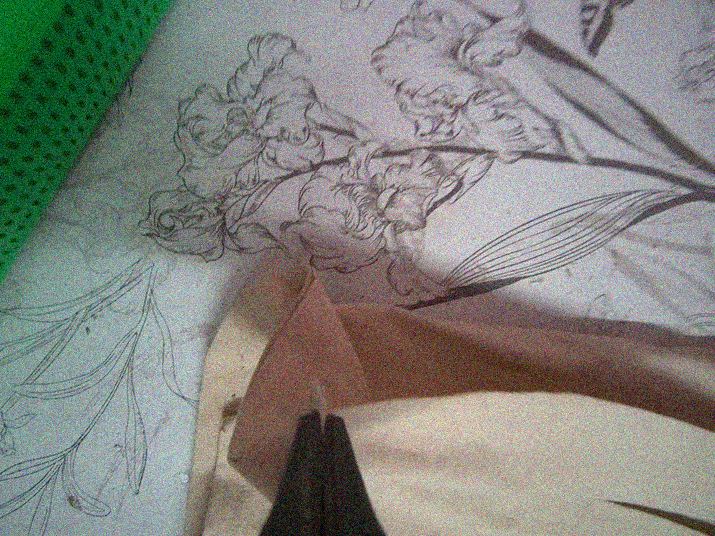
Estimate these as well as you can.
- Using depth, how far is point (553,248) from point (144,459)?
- 11.6 inches
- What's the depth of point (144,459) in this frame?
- 7.0 inches
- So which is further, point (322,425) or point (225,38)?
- point (225,38)
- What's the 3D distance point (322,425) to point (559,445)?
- 6.8 inches
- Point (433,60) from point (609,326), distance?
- 8.1 inches
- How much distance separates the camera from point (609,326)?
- 9.0 inches
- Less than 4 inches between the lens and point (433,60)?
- no
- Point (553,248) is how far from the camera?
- 8.6 inches
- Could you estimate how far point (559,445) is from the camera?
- 7.6 inches
